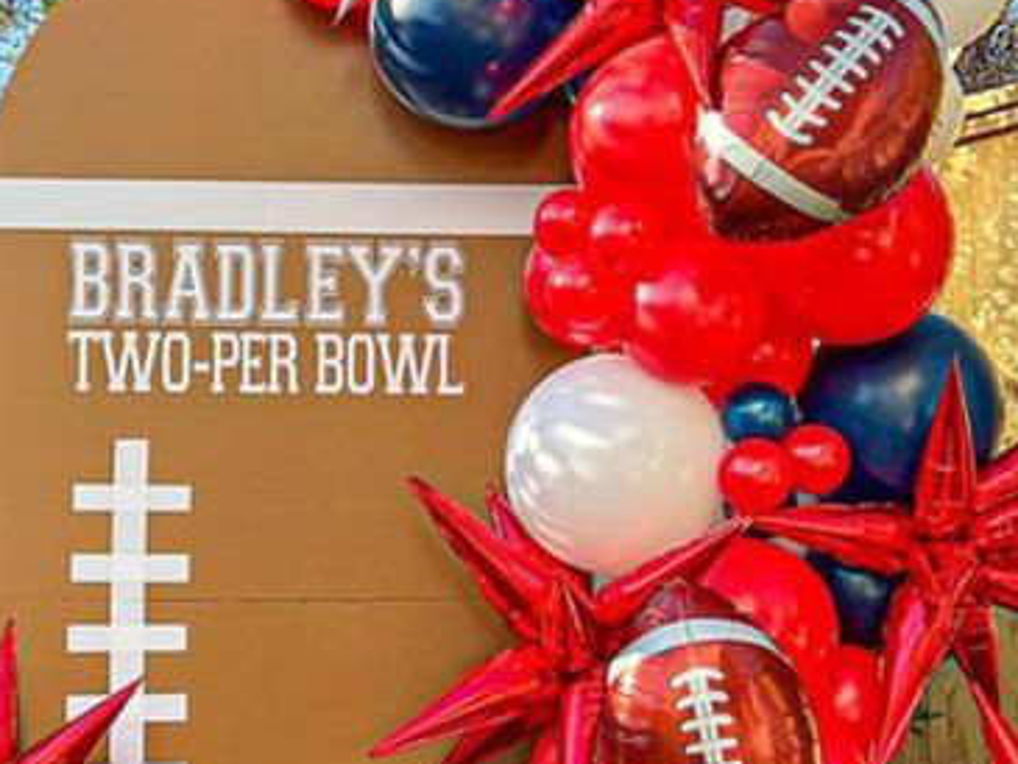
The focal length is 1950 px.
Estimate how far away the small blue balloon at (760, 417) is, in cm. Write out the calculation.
Opposite edges: (720, 414), (799, 414)
Actual span ≈ 11.3 cm
Span in pixels = 799 − 720 = 79 px
Distance = focal length × actual span ÷ span in pixels = 1950 × 11.3 ÷ 79 = 278.9 cm
